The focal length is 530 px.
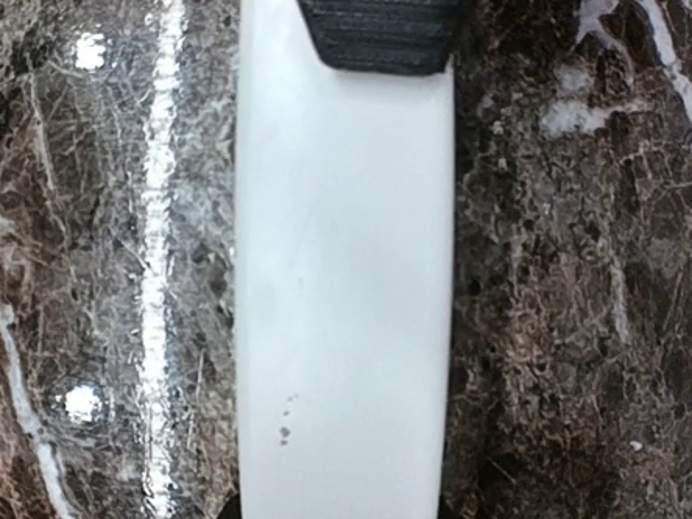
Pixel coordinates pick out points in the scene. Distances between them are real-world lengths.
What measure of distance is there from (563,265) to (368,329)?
5.6 cm

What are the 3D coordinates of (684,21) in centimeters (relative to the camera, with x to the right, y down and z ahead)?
(8.4, -5.8, 10.5)

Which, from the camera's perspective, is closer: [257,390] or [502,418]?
[257,390]

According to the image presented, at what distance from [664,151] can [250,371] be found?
0.10 meters

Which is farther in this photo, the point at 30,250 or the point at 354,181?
the point at 30,250

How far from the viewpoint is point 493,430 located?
10.5 cm

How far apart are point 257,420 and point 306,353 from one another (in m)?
0.01

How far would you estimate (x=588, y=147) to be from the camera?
0.10m

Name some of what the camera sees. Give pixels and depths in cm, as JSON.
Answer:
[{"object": "remote", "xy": [342, 309], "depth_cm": 6.9}]

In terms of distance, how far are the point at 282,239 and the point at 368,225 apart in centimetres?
1.1

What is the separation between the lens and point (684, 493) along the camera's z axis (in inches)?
4.09

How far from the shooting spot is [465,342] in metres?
0.10

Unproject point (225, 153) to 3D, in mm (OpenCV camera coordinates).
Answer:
(-25, -22, 107)

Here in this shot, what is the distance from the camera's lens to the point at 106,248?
10.7cm

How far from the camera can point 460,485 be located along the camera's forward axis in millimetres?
105

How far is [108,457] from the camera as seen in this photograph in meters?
0.11

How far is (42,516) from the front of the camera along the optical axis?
0.11 m
